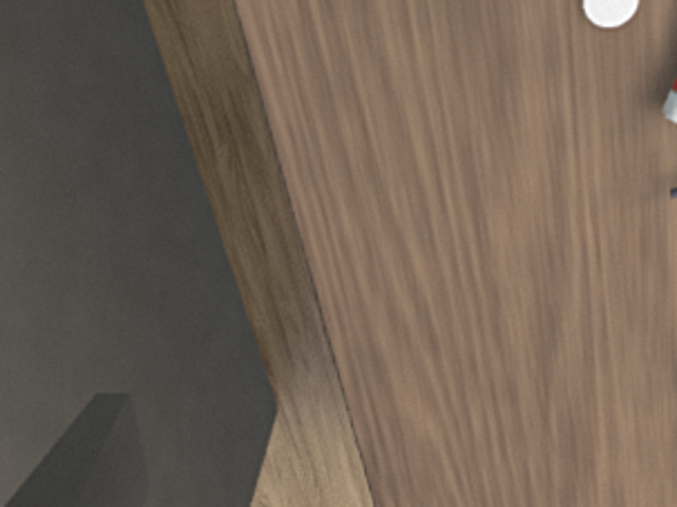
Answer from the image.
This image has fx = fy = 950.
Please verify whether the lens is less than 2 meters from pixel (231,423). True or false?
true
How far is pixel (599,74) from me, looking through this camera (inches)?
Estimated at 15.0 inches.
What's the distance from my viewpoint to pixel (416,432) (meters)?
About 0.487 meters from the camera.
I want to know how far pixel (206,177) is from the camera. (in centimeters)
Around 124.0 centimeters.
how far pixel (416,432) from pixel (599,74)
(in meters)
Roughly 0.207 meters.
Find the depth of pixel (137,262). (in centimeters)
The depth is 101.9 centimeters.
